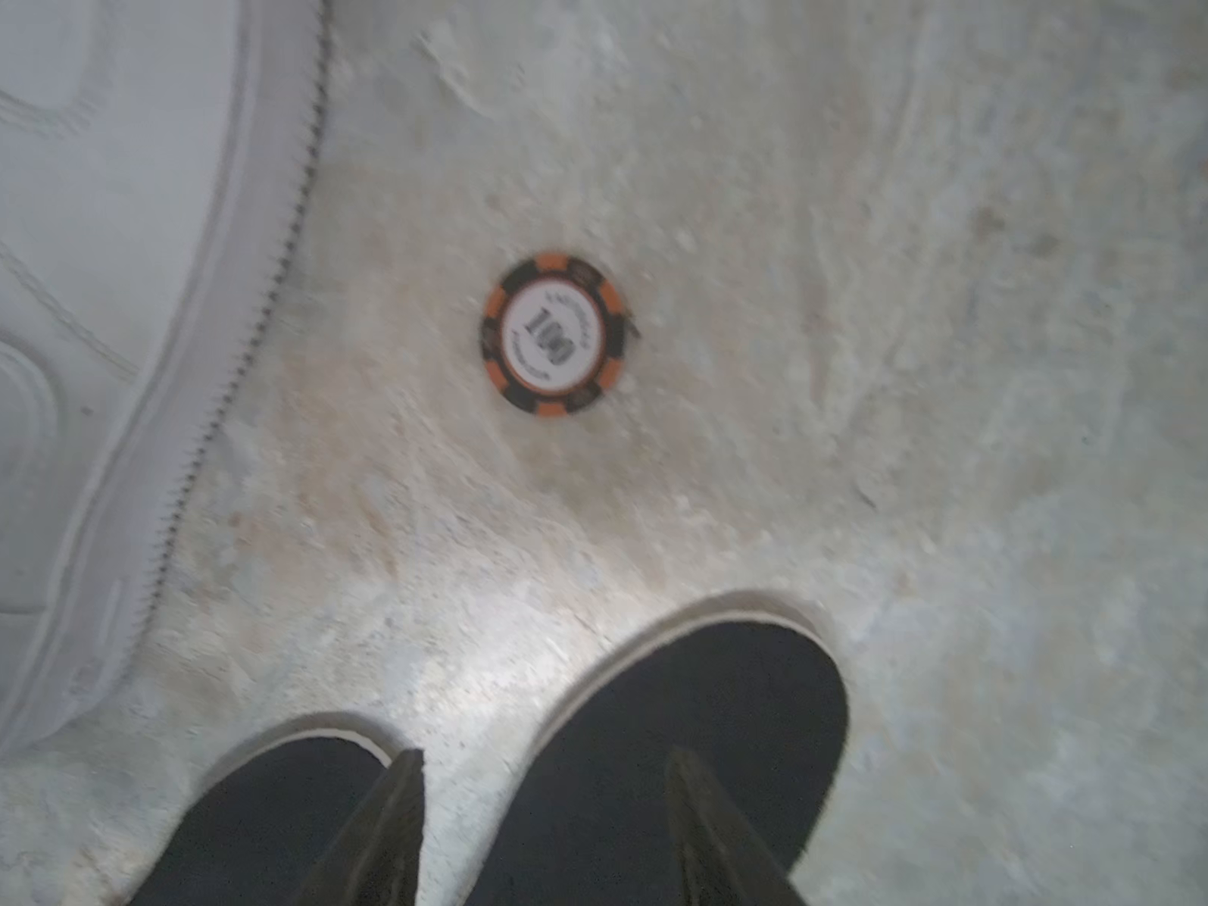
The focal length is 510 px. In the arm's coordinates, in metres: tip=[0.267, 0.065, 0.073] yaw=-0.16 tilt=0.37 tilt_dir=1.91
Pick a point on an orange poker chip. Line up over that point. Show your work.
Orange poker chip: pixel (553, 332)
Where the gripper would land: (583, 632)
Offset right in the picture: about -0.010 m
Offset up in the picture: about 0.082 m
Picture right, in the arm's axes = (cos(yaw), sin(yaw)) = (cos(-0.16), sin(-0.16)) = (0.987, -0.159)
Picture up, in the arm's axes = (-sin(yaw), cos(yaw)) = (0.159, 0.987)
Move = offset right * picture right + offset up * picture up = -0.010 * (0.987, -0.159) + 0.082 * (0.159, 0.987) = (0.003, 0.083) m
New position = tip + move = (0.267, 0.065) + (0.003, 0.083) = (0.270, 0.148) m
Length of the move = sqrt(0.003^2 + 0.083^2) = 0.083 m
Lined up before the move (within 0.02 m)? 0.083 >= 0.02, so no
